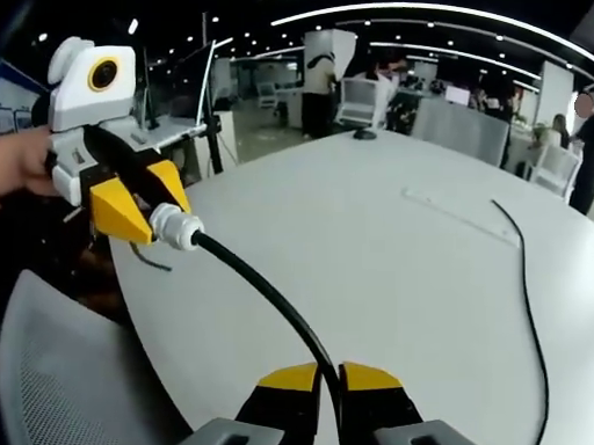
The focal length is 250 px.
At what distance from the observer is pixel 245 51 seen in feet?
14.144

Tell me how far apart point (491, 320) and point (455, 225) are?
9.30 inches

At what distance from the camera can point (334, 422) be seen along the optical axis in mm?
171

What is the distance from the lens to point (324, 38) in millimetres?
3905

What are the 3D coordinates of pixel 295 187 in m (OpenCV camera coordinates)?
(-0.005, -0.084, 0.580)

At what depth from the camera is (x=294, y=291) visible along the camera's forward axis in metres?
0.317

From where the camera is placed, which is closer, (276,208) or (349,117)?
(276,208)

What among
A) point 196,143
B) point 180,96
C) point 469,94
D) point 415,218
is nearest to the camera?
point 415,218

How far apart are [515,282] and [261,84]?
5.227 m

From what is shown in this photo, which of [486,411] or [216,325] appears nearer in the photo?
[486,411]

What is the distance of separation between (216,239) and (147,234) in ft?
1.045

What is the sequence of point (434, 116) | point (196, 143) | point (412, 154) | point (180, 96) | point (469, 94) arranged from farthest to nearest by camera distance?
point (469, 94) > point (196, 143) > point (434, 116) > point (412, 154) > point (180, 96)

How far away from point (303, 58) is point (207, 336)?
5.425m

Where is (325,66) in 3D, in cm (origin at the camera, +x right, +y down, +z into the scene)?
(36.5, -238.4, 317.1)

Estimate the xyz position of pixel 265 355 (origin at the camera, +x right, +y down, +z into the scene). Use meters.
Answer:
(-0.038, 0.144, 0.240)

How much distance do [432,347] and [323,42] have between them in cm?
534.9

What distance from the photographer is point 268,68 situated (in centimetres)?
433.0

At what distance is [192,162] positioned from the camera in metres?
2.039

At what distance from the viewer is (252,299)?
30.8 cm

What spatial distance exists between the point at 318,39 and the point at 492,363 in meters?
5.461

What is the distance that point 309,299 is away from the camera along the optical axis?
30.4 cm

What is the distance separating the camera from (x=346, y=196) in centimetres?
53.0

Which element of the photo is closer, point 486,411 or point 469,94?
point 486,411
